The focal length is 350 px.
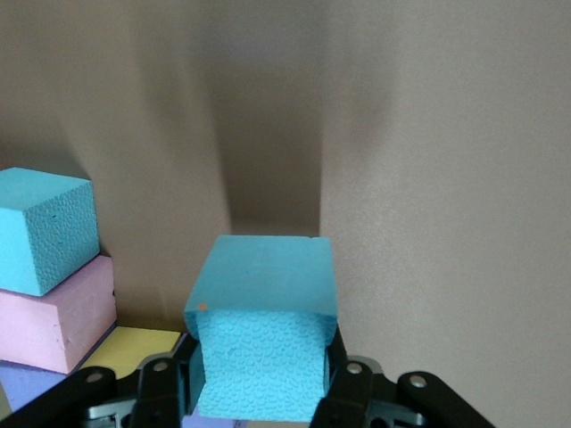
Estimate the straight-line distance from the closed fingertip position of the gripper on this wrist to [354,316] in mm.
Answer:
111

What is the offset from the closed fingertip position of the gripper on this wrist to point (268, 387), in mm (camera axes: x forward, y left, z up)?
(-25, -2, -6)

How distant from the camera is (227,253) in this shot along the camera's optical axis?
15.5 cm

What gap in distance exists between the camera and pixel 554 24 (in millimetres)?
171

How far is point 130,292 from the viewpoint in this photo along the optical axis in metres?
0.278

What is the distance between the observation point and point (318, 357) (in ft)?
0.435

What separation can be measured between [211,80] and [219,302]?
138mm

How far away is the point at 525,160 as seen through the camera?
0.647 feet

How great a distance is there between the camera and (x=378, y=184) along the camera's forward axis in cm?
21.5

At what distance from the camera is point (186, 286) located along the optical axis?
268 mm

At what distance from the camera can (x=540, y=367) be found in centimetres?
25.1

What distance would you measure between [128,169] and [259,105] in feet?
0.335

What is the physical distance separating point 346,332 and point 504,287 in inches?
4.47

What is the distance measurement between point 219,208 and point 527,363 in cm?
25.0

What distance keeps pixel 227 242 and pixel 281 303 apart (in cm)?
4.9

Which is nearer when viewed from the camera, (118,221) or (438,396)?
(438,396)

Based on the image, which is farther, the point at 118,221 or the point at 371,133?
the point at 118,221

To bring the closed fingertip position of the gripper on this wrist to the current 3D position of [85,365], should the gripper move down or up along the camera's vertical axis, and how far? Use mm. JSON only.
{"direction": "down", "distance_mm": 47}

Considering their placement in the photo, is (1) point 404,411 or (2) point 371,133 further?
(2) point 371,133

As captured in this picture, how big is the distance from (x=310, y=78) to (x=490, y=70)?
96 millimetres

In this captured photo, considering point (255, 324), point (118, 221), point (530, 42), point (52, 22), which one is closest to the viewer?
point (255, 324)

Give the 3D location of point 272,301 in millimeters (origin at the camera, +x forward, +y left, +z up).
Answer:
(129, 6, -31)

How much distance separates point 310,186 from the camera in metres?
0.222

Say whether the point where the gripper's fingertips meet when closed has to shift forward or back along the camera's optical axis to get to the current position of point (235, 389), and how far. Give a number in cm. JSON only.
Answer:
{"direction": "back", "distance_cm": 2.5}

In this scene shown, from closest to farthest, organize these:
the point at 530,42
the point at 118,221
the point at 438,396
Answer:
the point at 438,396 → the point at 530,42 → the point at 118,221

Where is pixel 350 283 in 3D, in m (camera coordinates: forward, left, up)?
(0.246, -0.044, -0.046)

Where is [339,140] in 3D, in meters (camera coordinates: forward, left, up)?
(0.208, -0.031, 0.047)
